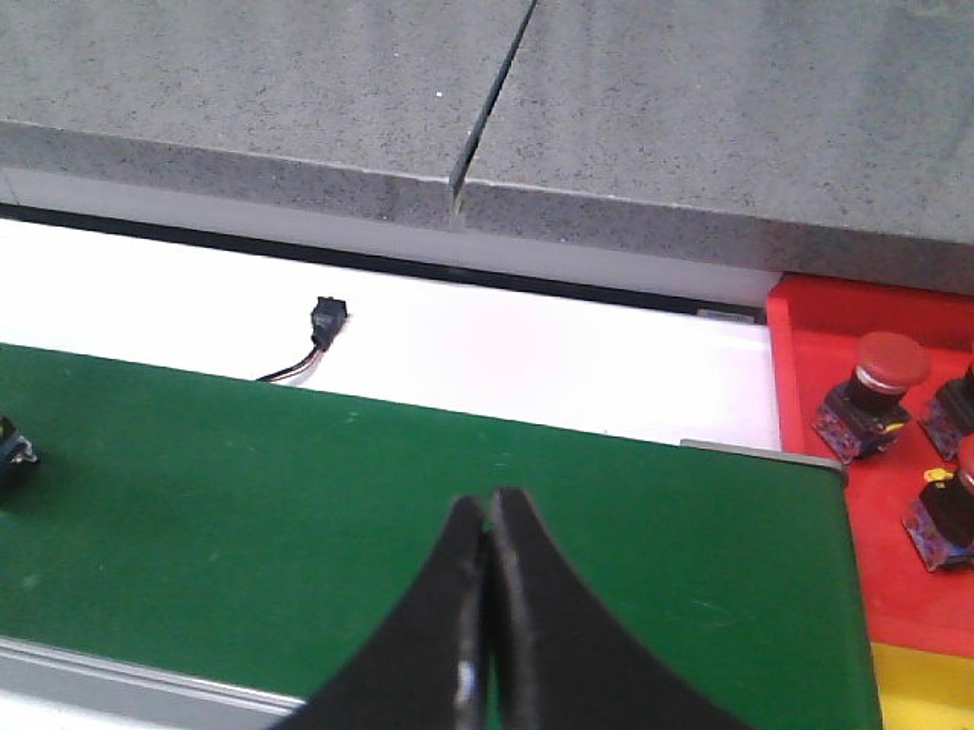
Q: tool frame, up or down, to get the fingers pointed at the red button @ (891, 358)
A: To aim directly at the red button @ (891, 358), the end effector must shift, in its own frame, down.
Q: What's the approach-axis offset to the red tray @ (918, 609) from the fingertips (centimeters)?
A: Approx. 21.6 centimeters.
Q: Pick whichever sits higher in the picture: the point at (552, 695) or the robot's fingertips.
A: The robot's fingertips are higher in the picture.
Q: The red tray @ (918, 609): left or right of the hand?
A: Right, I think.
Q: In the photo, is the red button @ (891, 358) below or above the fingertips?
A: The red button @ (891, 358) appears above the fingertips in the photo.
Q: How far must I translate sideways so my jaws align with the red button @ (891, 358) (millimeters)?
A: Roughly 210 millimeters to the right for the red button @ (891, 358).
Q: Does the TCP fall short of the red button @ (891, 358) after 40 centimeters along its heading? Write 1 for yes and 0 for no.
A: 0
